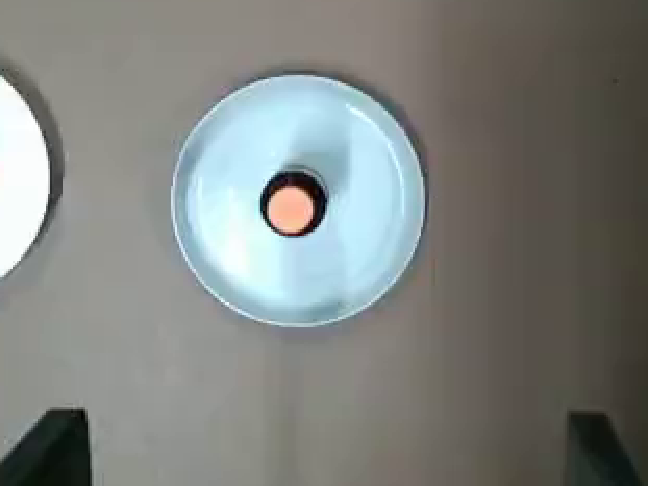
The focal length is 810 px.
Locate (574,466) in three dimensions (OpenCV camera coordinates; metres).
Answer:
(0.040, 0.035, 0.130)

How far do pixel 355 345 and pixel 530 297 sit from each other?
0.459 ft

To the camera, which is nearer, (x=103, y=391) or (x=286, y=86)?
(x=286, y=86)

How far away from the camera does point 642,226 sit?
61.5 centimetres

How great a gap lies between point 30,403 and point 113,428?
6.5 centimetres

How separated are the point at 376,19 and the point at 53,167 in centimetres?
26.4

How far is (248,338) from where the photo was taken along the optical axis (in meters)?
0.630

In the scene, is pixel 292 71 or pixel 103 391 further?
pixel 103 391

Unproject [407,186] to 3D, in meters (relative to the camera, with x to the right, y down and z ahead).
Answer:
(0.062, -0.042, 0.599)

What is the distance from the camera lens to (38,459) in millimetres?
126

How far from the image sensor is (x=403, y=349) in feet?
2.069

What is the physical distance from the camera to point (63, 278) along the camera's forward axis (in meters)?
0.622

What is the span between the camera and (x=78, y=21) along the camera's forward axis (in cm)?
59.1

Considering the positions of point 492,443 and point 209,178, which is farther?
point 492,443

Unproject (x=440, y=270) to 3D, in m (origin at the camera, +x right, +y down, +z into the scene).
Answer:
(0.090, 0.020, 0.620)

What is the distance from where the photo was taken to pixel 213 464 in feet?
2.117

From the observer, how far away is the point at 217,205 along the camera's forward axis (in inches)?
23.81

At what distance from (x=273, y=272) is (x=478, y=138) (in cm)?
18.4

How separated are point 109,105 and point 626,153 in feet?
1.287

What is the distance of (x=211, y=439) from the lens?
642 millimetres

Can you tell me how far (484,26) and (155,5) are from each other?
245 millimetres
